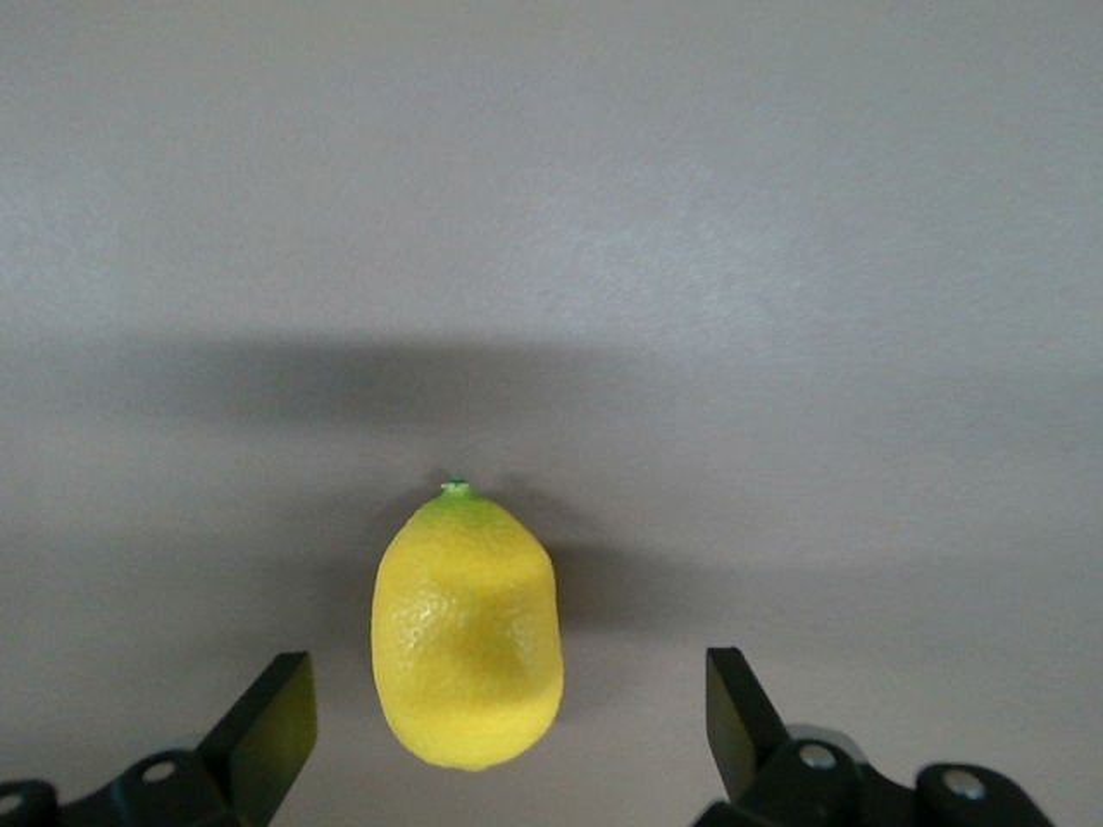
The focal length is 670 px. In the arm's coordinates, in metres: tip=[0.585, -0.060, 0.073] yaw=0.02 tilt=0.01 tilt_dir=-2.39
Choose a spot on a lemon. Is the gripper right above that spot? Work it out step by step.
Lemon: at (467, 629)
Spot straight below the gripper: (518, 609)
Error right in the image ≈ -0.014 m
Error up in the image ≈ -0.004 m
Image right, in the arm's axes = (cos(yaw), sin(yaw)) = (cos(0.02), sin(0.02)) = (1.000, 0.020)
Image up, in the arm's axes = (-sin(yaw), cos(yaw)) = (-0.020, 1.000)
Move = error right × image right + error up × image up = -0.014 × (1.000, 0.020) + (-0.004) × (-0.020, 1.000) = (-0.014, -0.004) m
Goal = tip + move = (0.585, -0.060) + (-0.014, -0.004) = (0.571, -0.064) m
Length of the move = √((-0.014)² + (-0.004)²) = 0.015 m
Lined up (within 0.02 m)? 0.015 < 0.02, so yes
